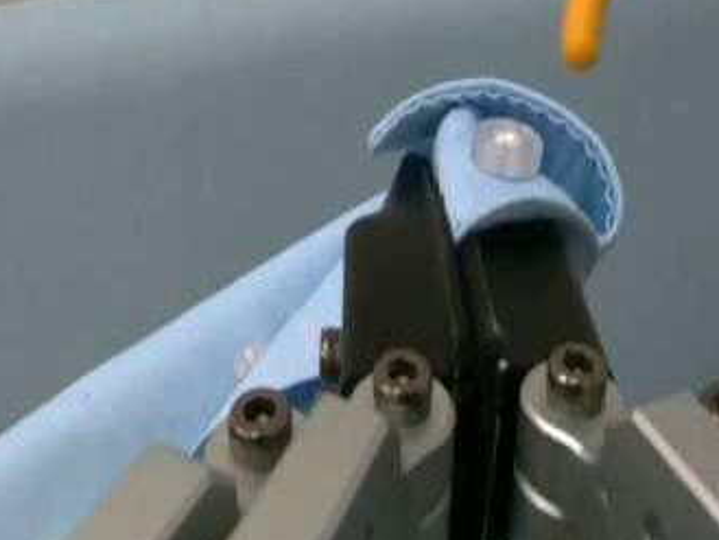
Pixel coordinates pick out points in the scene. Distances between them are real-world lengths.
how far away is the spot at (370, 12) from the spot at (103, 5)
Reply in plain English.
The spot at (370, 12) lies at a distance from the spot at (103, 5) of about 21.2 centimeters.
Does the spot at (261, 182) fall at a range of less than 30 centimeters from the camera? (yes/no)
No
How far is it from the spot at (57, 173) over to the spot at (265, 245)? Reply in plain English.
The actual distance between the spot at (57, 173) and the spot at (265, 245) is close to 15.9 centimeters.
20 centimeters: is the spot at (57, 173) farther than that from the camera? (yes/no)
Yes
distance camera the spot at (29, 73)
Reply in plain English.
The distance from the camera to the spot at (29, 73) is 51.4 centimeters.
What depth would a depth sensor at the camera report for the spot at (66, 294)? Reply in plain English.
The spot at (66, 294) lies at roughly 55.8 centimeters from the camera.
Are the camera and the spot at (103, 5) more than 82 centimeters apart? (yes/no)
No
Where along the depth axis is the spot at (265, 245), counting from the camera? Reply in plain English.
The image puts the spot at (265, 245) at a depth of 54.7 centimeters.
